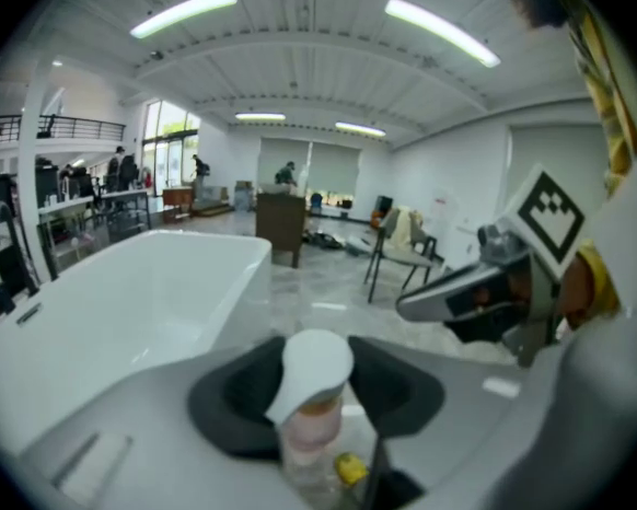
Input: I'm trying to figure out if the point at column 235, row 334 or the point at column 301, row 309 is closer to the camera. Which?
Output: The point at column 235, row 334
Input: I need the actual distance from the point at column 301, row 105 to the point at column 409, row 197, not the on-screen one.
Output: 11.2 feet
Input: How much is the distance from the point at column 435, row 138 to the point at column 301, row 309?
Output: 14.6 feet
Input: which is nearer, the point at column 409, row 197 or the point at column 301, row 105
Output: The point at column 301, row 105
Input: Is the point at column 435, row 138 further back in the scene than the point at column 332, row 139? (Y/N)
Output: N
